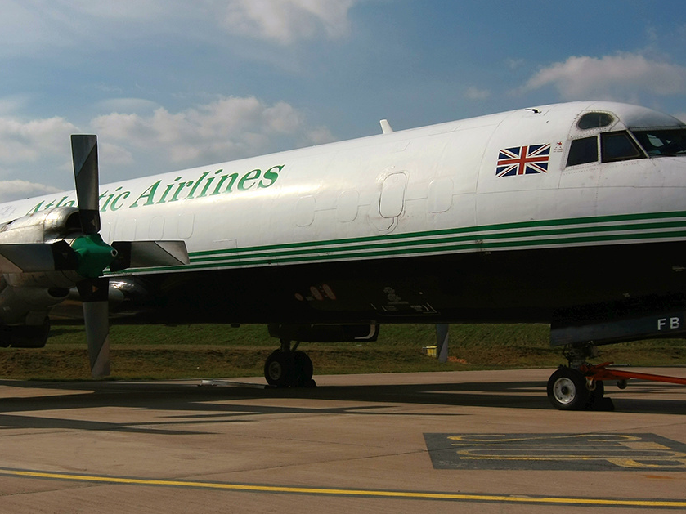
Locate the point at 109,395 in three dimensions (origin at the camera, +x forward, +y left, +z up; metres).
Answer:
(17.72, 5.18, -3.10)

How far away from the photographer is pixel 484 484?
699cm

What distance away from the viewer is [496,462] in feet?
27.3

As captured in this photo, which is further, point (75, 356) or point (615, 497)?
point (75, 356)

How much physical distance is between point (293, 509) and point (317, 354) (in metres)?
34.2

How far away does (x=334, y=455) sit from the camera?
8608mm

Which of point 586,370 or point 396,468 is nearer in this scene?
point 396,468

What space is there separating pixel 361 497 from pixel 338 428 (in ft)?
15.8

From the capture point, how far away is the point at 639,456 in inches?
348

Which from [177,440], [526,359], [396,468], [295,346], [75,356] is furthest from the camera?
[526,359]

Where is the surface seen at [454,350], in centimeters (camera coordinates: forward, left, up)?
(4661, -609, -519)

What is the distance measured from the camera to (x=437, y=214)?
13.7 metres

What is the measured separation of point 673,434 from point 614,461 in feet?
9.77

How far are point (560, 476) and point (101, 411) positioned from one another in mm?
8658

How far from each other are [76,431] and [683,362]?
130 ft

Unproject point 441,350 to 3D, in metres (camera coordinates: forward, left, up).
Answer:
(38.85, -4.52, -4.37)

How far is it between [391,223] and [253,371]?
71.2 ft

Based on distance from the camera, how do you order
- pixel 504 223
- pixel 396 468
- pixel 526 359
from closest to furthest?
pixel 396 468
pixel 504 223
pixel 526 359

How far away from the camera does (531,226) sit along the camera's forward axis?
1289cm

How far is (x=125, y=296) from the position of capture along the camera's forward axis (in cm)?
1729

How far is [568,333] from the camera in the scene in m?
13.5

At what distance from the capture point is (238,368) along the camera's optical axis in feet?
116

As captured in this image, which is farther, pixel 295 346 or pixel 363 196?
pixel 295 346
